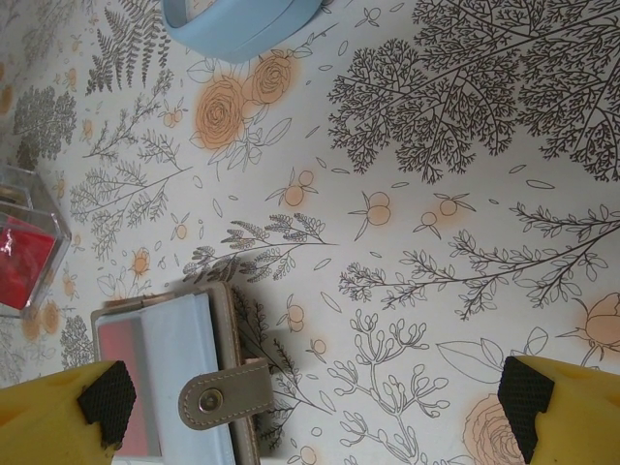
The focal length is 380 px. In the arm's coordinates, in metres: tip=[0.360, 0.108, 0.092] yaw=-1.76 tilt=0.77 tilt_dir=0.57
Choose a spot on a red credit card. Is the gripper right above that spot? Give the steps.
Red credit card: pixel (24, 247)
Going straight down, the gripper lands at: (418, 329)
Gap right in the picture ≈ -0.314 m
Gap up in the picture ≈ 0.047 m
Picture right, in the arm's axes = (cos(yaw), sin(yaw)) = (cos(-1.76), sin(-1.76)) = (-0.188, -0.982)
Picture up, in the arm's axes = (-sin(yaw), cos(yaw)) = (0.982, -0.188)
Move = gap right · picture right + gap up · picture up = -0.314 · (-0.188, -0.982) + 0.047 · (0.982, -0.188) = (0.105, 0.300) m
New position = tip + move = (0.360, 0.108) + (0.105, 0.300) = (0.465, 0.408) m
Distance to move = √(0.105² + 0.300²) = 0.318 m
Lined up (within 0.02 m)? 0.318 ≥ 0.02, so no
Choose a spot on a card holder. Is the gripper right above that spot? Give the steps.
Card holder: pixel (214, 399)
Going straight down, the gripper lands at: (418, 329)
Gap right in the picture ≈ -0.075 m
Gap up in the picture ≈ -0.029 m
Picture right, in the arm's axes = (cos(yaw), sin(yaw)) = (cos(-1.76), sin(-1.76)) = (-0.188, -0.982)
Picture up, in the arm's axes = (-sin(yaw), cos(yaw)) = (0.982, -0.188)
Move = gap right · picture right + gap up · picture up = -0.075 · (-0.188, -0.982) + (-0.029) · (0.982, -0.188) = (-0.014, 0.079) m
New position = tip + move = (0.360, 0.108) + (-0.014, 0.079) = (0.346, 0.187) m
Distance to move = √((-0.014)² + 0.079²) = 0.080 m
Lined up (within 0.02 m)? 0.080 ≥ 0.02, so no
